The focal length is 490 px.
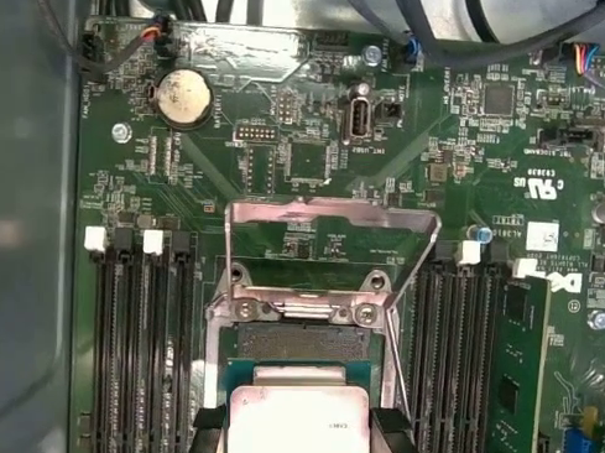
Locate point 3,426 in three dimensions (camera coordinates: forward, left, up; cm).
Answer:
(14.0, 9.0, -6.0)

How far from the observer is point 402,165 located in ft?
0.648

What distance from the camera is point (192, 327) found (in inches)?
7.44

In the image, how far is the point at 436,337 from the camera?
198 millimetres

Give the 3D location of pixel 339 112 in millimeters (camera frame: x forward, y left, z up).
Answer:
(194, -14, 45)

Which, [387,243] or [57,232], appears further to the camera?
[387,243]

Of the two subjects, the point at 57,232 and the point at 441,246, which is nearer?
the point at 57,232

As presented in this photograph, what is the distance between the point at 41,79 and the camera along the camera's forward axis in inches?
6.12

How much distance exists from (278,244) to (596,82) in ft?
0.436

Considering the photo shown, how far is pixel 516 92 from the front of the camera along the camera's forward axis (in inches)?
7.93

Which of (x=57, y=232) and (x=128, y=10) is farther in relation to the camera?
(x=128, y=10)

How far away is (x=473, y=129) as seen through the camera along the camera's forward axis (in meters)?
0.200

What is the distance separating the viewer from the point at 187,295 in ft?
0.617

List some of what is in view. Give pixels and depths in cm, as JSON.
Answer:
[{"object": "cpu", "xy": [297, 448], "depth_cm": 14.2}, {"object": "socket", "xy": [297, 342], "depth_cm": 18.8}, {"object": "hinged load plate", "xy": [328, 246], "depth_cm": 19.5}]

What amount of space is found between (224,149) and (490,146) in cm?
10.6

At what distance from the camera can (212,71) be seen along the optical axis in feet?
0.620

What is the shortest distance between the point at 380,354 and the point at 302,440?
6.4cm

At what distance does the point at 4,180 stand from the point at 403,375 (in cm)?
15.9
